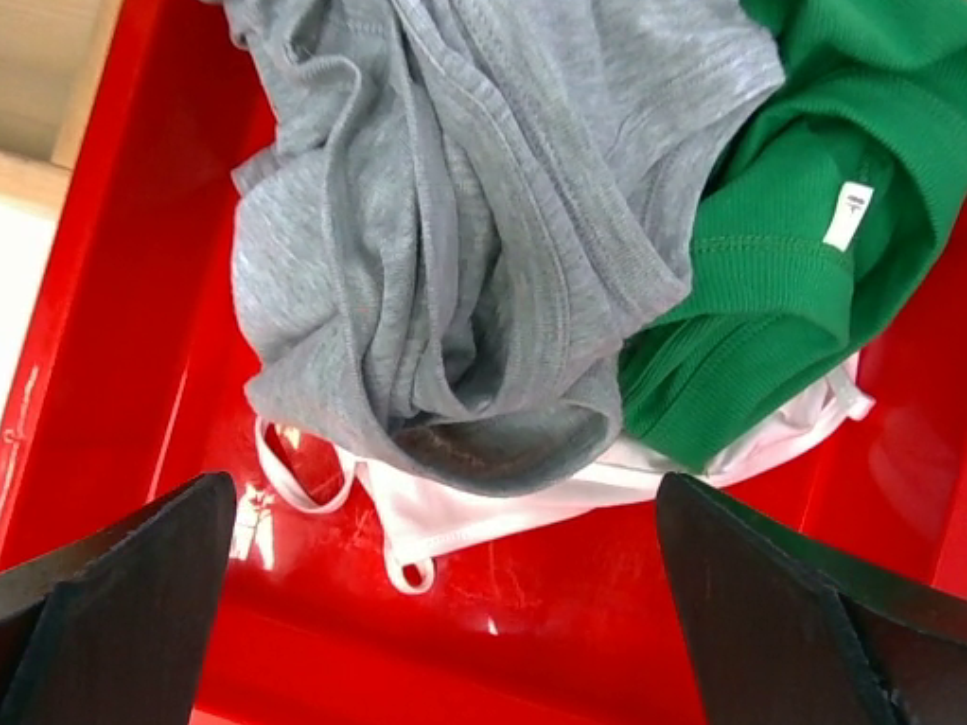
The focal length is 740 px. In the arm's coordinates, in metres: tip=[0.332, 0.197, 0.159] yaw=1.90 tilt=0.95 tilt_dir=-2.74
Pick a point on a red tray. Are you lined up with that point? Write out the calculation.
Red tray: at (513, 701)
Spot straight below the gripper: (468, 481)
Error right in the picture ≈ 0.010 m
Error up in the picture ≈ -0.085 m
Picture right, in the arm's axes = (cos(yaw), sin(yaw)) = (cos(1.90), sin(1.90)) = (-0.323, 0.946)
Picture up, in the arm's axes = (-sin(yaw), cos(yaw)) = (-0.946, -0.323)
Move = error right × picture right + error up × picture up = 0.010 × (-0.323, 0.946) + (-0.085) × (-0.946, -0.323) = (0.077, 0.037) m
New position = tip + move = (0.332, 0.197) + (0.077, 0.037) = (0.409, 0.234) m
Length of the move = √(0.077² + 0.037²) = 0.085 m
Lined up (within 0.02 m)? 0.085 ≥ 0.02, so no
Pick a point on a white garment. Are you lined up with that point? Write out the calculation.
White garment: at (430, 519)
Spot straight below the gripper: (468, 481)
Error right in the picture ≈ -0.019 m
Error up in the picture ≈ -0.017 m
Picture right, in the arm's axes = (cos(yaw), sin(yaw)) = (cos(1.90), sin(1.90)) = (-0.323, 0.946)
Picture up, in the arm's axes = (-sin(yaw), cos(yaw)) = (-0.946, -0.323)
Move = error right × picture right + error up × picture up = -0.019 × (-0.323, 0.946) + (-0.017) × (-0.946, -0.323) = (0.022, -0.012) m
New position = tip + move = (0.332, 0.197) + (0.022, -0.012) = (0.354, 0.185) m
Length of the move = √(0.022² + (-0.012)²) = 0.025 m
Lined up (within 0.02 m)? 0.025 ≥ 0.02, so no
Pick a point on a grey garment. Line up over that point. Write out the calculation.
Grey garment: at (509, 108)
Spot straight below the gripper: (468, 481)
Error right in the picture ≈ 0.015 m
Error up in the picture ≈ 0.084 m
Picture right, in the arm's axes = (cos(yaw), sin(yaw)) = (cos(1.90), sin(1.90)) = (-0.323, 0.946)
Picture up, in the arm's axes = (-sin(yaw), cos(yaw)) = (-0.946, -0.323)
Move = error right × picture right + error up × picture up = 0.015 × (-0.323, 0.946) + 0.084 × (-0.946, -0.323) = (-0.084, -0.013) m
New position = tip + move = (0.332, 0.197) + (-0.084, -0.013) = (0.248, 0.184) m
Length of the move = √((-0.084)² + (-0.013)²) = 0.085 m
Lined up already (within 0.02 m)? 0.085 ≥ 0.02, so no
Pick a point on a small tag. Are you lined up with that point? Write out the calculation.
Small tag: at (854, 194)
Spot straight below the gripper: (468, 481)
Error right in the picture ≈ 0.111 m
Error up in the picture ≈ 0.080 m
Picture right, in the arm's axes = (cos(yaw), sin(yaw)) = (cos(1.90), sin(1.90)) = (-0.323, 0.946)
Picture up, in the arm's axes = (-sin(yaw), cos(yaw)) = (-0.946, -0.323)
Move = error right × picture right + error up × picture up = 0.111 × (-0.323, 0.946) + 0.080 × (-0.946, -0.323) = (-0.112, 0.079) m
New position = tip + move = (0.332, 0.197) + (-0.112, 0.079) = (0.220, 0.276) m
Length of the move = √((-0.112)² + 0.079²) = 0.137 m
Lined up (within 0.02 m)? 0.137 ≥ 0.02, so no
